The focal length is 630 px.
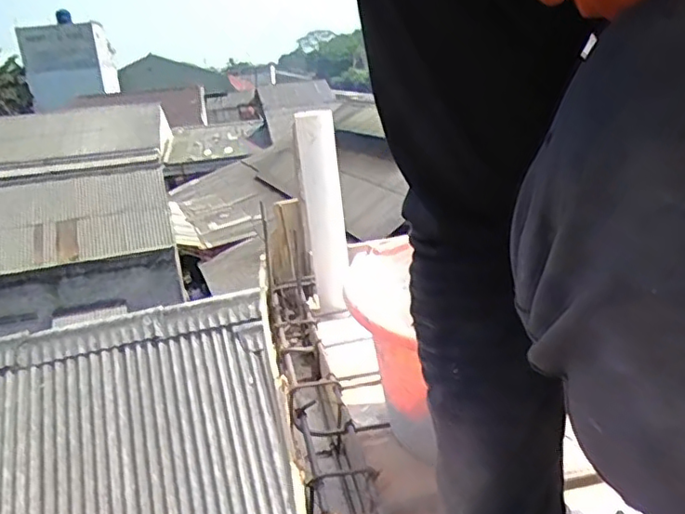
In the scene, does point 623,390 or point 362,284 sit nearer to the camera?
point 623,390

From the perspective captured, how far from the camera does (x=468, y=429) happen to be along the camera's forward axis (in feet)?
1.136

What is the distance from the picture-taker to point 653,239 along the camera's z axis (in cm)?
15.6

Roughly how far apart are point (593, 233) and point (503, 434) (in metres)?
0.198

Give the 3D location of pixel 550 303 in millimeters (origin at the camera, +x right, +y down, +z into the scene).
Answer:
(69, 15, 206)

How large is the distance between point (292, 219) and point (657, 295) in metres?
1.070

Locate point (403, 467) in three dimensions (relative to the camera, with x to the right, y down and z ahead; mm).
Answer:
(65, 225, 661)

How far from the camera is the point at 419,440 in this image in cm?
67.3

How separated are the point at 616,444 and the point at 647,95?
0.402 feet

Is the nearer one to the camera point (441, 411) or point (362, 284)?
point (441, 411)

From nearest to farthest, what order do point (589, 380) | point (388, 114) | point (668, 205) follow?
point (668, 205) < point (589, 380) < point (388, 114)

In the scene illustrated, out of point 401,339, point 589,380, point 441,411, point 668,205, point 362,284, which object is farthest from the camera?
point 362,284

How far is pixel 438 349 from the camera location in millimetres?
371

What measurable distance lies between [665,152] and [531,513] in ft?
0.851

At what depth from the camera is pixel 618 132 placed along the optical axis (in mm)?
161

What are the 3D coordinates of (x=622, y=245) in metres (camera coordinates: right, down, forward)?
(0.074, -0.003, 0.165)

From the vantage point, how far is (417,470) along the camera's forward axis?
2.142 feet

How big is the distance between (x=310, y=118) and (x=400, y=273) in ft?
1.045

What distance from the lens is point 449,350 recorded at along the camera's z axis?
366 millimetres

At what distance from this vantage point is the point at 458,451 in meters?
0.347

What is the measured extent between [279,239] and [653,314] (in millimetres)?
1055

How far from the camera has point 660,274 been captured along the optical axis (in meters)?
0.156

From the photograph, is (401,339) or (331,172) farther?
(331,172)
